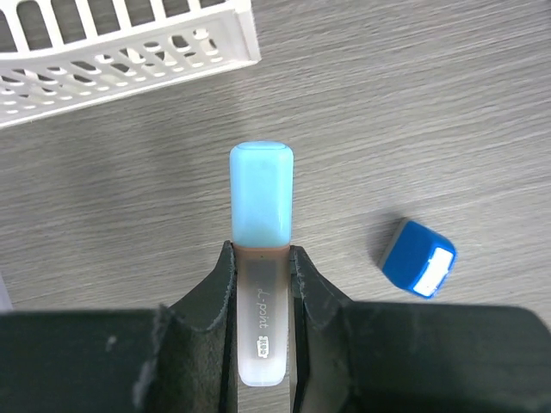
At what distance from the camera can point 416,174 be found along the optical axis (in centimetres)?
23.8

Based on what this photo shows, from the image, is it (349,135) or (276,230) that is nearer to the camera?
(276,230)

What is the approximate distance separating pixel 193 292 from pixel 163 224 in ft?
0.535

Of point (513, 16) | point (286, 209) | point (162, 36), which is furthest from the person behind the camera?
point (513, 16)

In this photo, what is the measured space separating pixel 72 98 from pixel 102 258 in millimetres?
113

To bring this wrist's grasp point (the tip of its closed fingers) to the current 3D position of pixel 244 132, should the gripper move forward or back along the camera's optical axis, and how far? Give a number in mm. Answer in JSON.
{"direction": "forward", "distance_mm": 84}

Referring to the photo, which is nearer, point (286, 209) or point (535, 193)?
point (286, 209)

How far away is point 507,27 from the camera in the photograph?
0.222m

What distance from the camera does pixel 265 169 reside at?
0.122 meters

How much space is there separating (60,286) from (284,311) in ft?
0.648

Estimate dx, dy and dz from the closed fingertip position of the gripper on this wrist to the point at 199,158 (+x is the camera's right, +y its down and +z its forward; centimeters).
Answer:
(-5.0, -5.3, 8.7)

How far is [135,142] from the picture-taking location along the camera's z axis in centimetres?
23.4

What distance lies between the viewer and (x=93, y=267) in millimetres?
250

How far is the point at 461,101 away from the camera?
230mm

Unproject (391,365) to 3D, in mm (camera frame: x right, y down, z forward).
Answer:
(13, 18, 37)

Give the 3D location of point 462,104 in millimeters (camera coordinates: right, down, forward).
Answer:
(128, -71, 230)

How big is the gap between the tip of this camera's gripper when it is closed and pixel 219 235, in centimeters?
10.3

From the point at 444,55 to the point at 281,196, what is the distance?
0.585 feet

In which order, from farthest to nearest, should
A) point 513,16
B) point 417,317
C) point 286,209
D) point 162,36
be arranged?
point 513,16 > point 162,36 > point 286,209 > point 417,317

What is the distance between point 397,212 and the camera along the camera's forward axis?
0.242 metres

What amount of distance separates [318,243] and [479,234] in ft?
0.389

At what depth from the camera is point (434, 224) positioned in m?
0.244

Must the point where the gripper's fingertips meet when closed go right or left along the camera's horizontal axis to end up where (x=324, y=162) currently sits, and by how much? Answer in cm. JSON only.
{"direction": "right", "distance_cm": 3.7}

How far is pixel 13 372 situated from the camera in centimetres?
3.0

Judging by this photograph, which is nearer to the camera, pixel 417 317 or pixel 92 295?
pixel 417 317

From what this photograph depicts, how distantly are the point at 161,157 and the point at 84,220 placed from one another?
0.074 m

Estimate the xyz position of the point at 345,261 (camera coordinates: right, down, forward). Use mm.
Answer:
(51, 39, 248)
